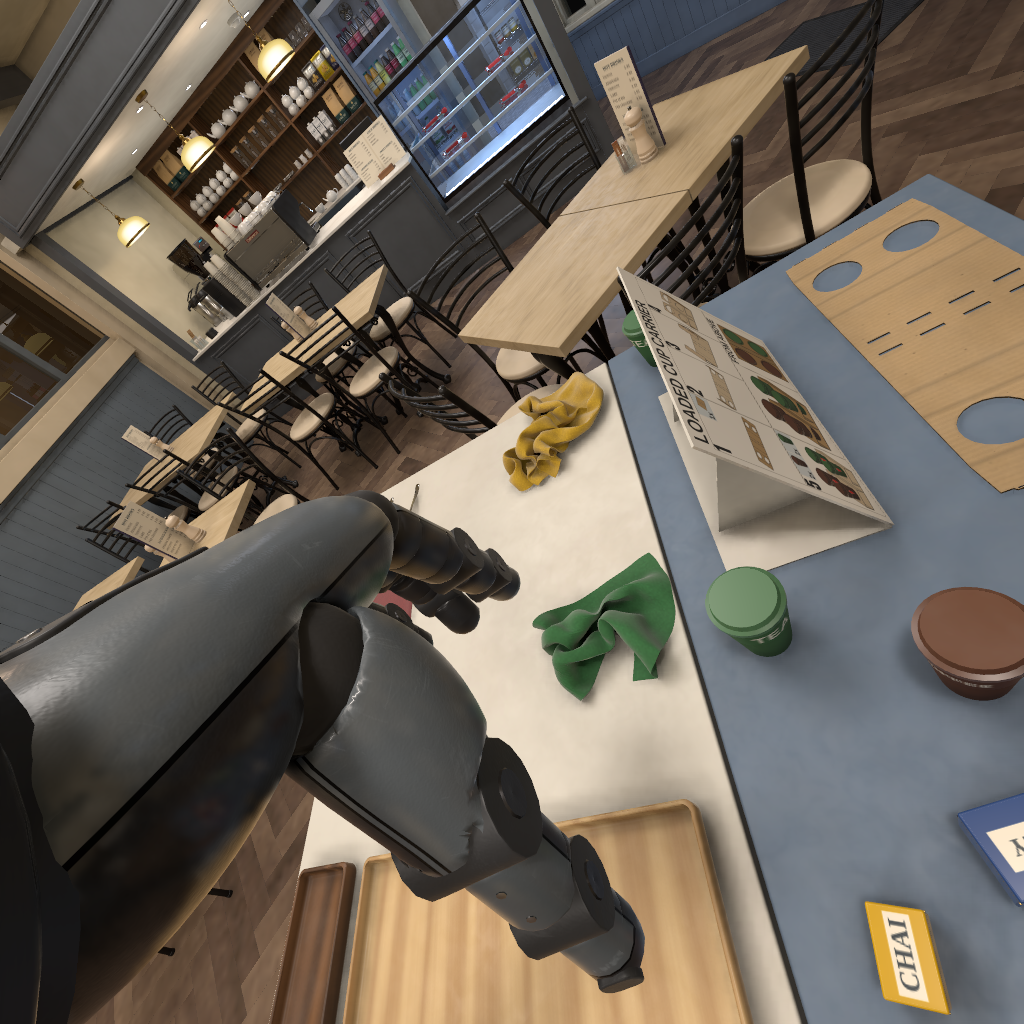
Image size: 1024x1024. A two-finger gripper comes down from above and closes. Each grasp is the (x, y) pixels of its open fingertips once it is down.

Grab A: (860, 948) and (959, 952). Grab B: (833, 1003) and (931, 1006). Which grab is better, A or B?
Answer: A

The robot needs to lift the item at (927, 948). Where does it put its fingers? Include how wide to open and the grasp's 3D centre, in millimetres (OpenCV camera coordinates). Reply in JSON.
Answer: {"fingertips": [[861, 944], [957, 963]], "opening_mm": 61, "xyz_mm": [311, 348, 399]}

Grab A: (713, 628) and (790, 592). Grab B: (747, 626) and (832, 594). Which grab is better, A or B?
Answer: A

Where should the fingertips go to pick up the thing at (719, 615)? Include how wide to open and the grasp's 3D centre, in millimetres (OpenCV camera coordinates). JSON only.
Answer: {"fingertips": [[714, 628], [789, 590]], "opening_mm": 90, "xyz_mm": [266, 109, 565]}

